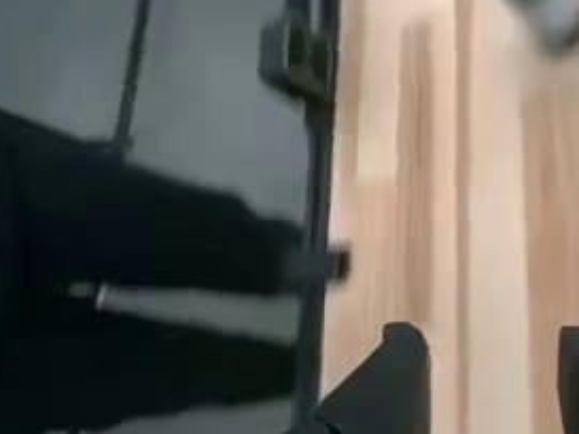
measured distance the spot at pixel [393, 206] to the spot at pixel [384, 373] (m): 0.359
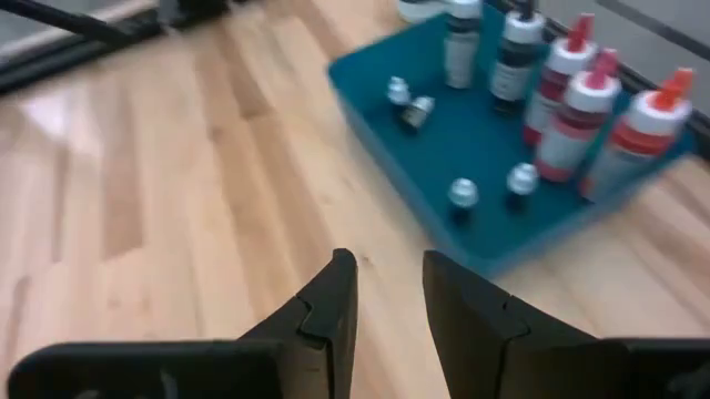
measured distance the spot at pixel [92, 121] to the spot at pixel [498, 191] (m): 0.527
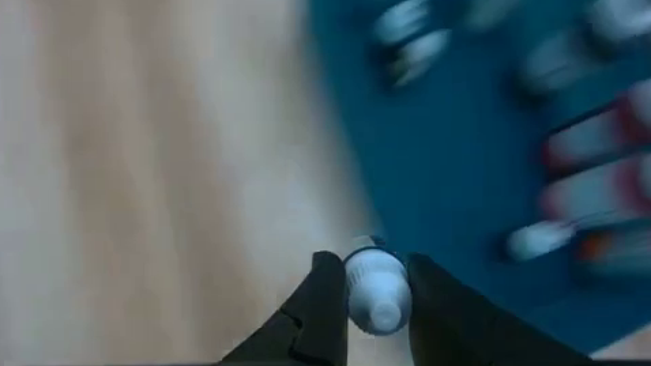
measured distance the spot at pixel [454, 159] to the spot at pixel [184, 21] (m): 0.196
